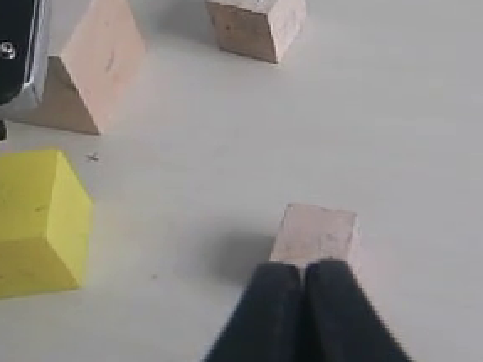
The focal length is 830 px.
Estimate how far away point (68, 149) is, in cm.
55.5
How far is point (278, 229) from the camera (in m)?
0.489
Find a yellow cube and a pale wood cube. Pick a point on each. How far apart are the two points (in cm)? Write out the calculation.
Yellow cube: at (19, 209), depth ~ 45.0 cm
Pale wood cube: at (254, 4), depth ~ 54.5 cm
Gap across the image ~ 17.3 cm
Depth gap = 54.5 - 45.0 = 9.5 cm
Straight-line distance = sqrt(gap across the image**2 + depth gap**2) = sqrt(17.3**2 + 9.5**2) = 19.7 cm
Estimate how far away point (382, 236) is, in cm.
47.7
